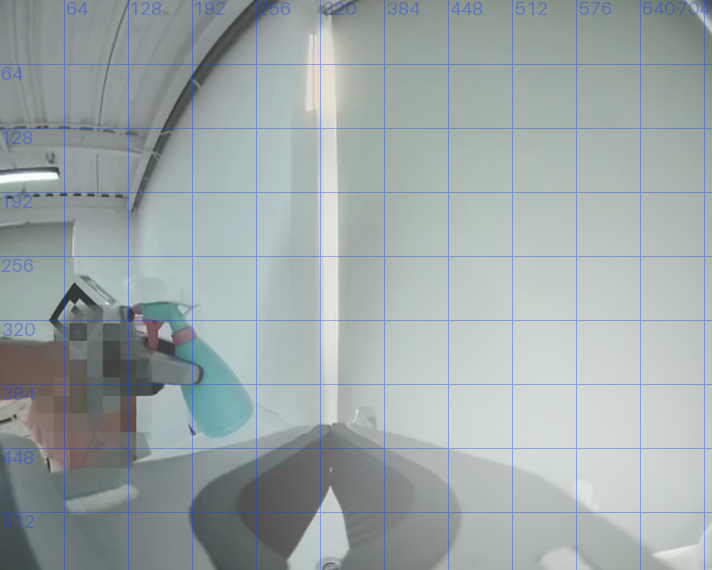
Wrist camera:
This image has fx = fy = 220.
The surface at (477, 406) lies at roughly 465 millimetres from the camera.
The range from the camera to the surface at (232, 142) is 738 millimetres.
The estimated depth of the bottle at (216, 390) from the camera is 204 millimetres.
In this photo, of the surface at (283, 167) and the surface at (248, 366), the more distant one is the surface at (248, 366).
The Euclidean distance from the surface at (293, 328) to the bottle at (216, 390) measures 353 millimetres.
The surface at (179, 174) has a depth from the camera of 1135 millimetres.
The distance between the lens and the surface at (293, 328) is 557 millimetres.
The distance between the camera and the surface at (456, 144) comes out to 495 millimetres.
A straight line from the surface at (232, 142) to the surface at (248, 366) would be 881 millimetres long.
